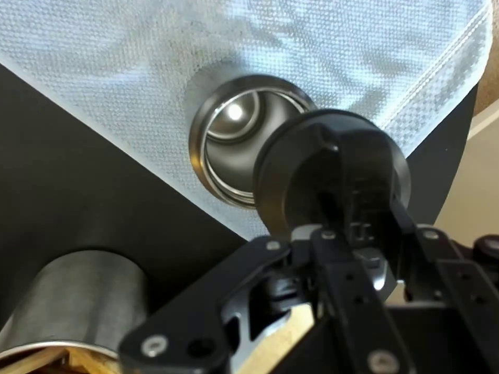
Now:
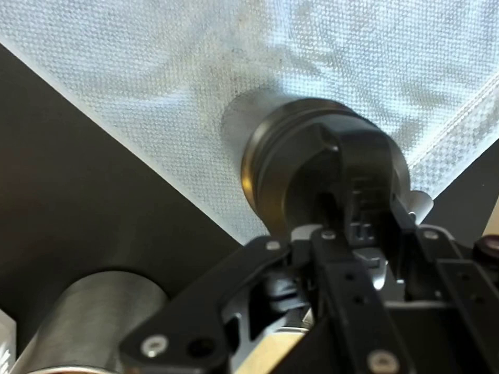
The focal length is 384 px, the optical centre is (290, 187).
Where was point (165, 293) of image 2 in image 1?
[143, 270]
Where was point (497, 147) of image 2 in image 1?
[457, 112]
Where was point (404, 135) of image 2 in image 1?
[368, 104]
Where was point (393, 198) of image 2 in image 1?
on the gripper
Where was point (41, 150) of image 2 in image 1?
[1, 132]
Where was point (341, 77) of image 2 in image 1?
[303, 48]
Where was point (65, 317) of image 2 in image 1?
[40, 297]
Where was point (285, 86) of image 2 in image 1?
[247, 58]
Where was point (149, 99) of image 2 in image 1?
[109, 77]
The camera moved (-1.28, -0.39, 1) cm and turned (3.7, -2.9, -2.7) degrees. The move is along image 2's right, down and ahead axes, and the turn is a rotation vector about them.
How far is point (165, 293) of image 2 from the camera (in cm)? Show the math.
In image 1: (143, 270)
Lens distortion: small
Corrected for the turn = (143, 270) rotated by (-3.7, 2.9, 2.7) degrees = (159, 288)
Parallax in x = 159 − 165 = -6 px, too small to triangulate
Estimated depth ≈ 44.7 cm
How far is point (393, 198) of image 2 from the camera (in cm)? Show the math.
In image 1: it moves with the camera, so can't triangulate
Estimated depth ≈ 16.2 cm
